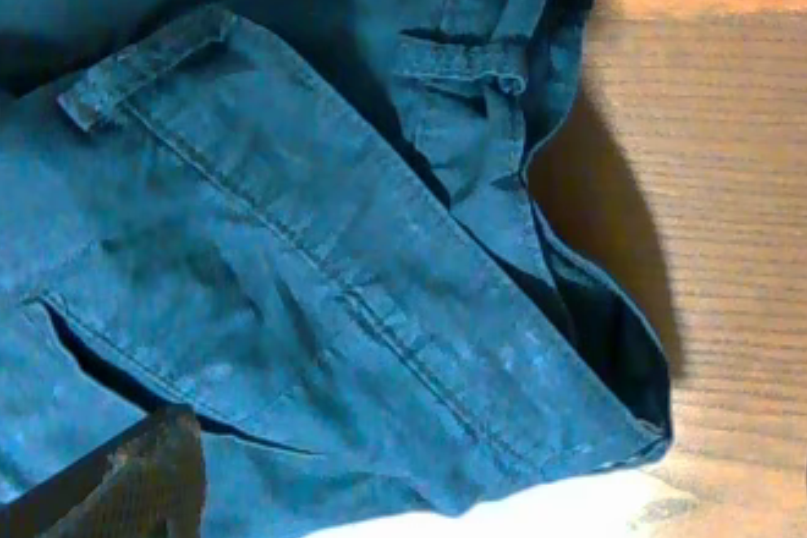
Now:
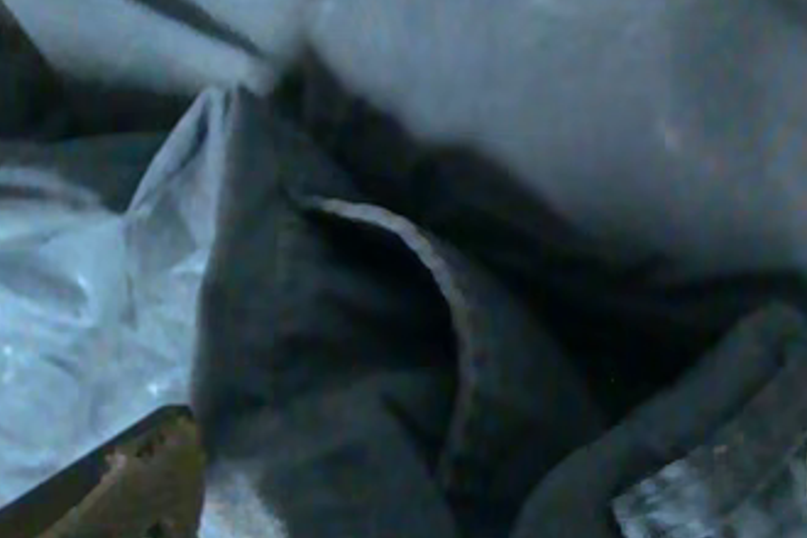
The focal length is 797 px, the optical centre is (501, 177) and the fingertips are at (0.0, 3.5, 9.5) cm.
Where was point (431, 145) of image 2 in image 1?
out of view
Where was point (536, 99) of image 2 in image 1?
out of view
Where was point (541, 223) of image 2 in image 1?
[57, 56]
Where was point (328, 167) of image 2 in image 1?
out of view
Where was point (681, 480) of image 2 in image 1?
[96, 78]
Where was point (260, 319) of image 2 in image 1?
out of view
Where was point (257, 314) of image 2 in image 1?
out of view
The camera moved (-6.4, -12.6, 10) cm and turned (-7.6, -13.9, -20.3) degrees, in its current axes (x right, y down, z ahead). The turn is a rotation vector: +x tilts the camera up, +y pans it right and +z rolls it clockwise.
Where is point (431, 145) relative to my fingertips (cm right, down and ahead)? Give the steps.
Same point in image 1: out of view, so can't triangulate
Depth by eye ≈ 19.9 cm
Right of the camera = (x - centre x) * depth / focal length = (431 - 501) * 19.9 / 797 = -1.7 cm
Down from the camera = (y - centre y) * depth / focal length = (145 - 177) * 19.9 / 797 = -0.8 cm
From the fingertips = (right, down, depth) - fingertips = (-1.7, -0.8, 19.9) - (0.0, 3.5, 9.5) = (-1.7, -4.3, 10.4) cm
Between the fingers? no
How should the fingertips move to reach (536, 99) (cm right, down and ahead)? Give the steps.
Same point in image 1: out of view, so can't triangulate
Depth by eye ≈ 18.1 cm
Right of the camera = (x - centre x) * depth / focal length = (536 - 501) * 18.1 / 797 = 0.8 cm
Down from the camera = (y - centre y) * depth / focal length = (99 - 177) * 18.1 / 797 = -1.8 cm
From the fingertips = (right, down, depth) - fingertips = (0.8, -1.8, 18.1) - (0.0, 3.5, 9.5) = (0.8, -5.3, 8.6) cm
Between the fingers? no
